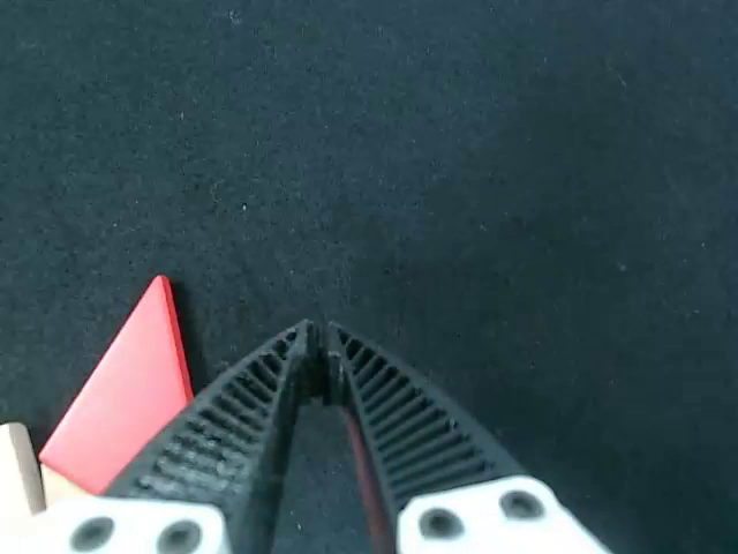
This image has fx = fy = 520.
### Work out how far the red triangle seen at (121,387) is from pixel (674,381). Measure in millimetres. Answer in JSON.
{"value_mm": 176}

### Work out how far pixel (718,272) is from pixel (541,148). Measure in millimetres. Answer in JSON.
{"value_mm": 73}

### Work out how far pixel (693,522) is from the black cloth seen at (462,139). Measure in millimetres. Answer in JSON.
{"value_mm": 144}

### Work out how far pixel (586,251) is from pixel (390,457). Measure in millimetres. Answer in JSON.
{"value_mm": 123}

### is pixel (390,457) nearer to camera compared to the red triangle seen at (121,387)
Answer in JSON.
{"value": true}

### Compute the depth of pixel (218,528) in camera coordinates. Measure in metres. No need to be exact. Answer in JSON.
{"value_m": 0.07}

